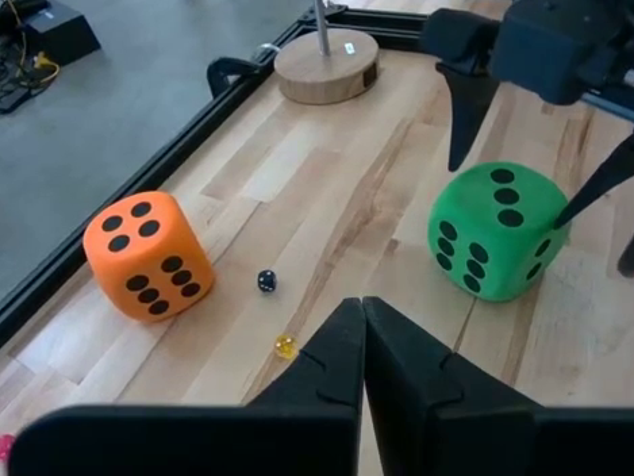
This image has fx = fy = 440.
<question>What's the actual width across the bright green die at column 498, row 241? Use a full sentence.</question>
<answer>To grasp the bright green die at column 498, row 241, the gripper must open about 9.6 cm.</answer>
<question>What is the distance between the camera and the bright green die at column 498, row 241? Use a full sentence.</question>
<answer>From the viewpoint of this photo, the bright green die at column 498, row 241 is 29.8 cm away.</answer>
